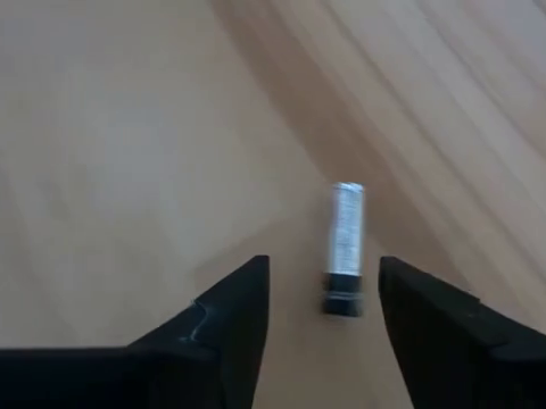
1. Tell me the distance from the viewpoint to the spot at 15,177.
About 157 mm
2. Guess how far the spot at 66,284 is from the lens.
About 144 mm
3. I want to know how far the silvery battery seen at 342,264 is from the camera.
About 136 mm
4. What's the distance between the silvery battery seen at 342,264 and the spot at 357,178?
About 39 mm
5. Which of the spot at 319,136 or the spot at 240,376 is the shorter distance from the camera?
The spot at 240,376
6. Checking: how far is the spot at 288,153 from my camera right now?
About 158 mm
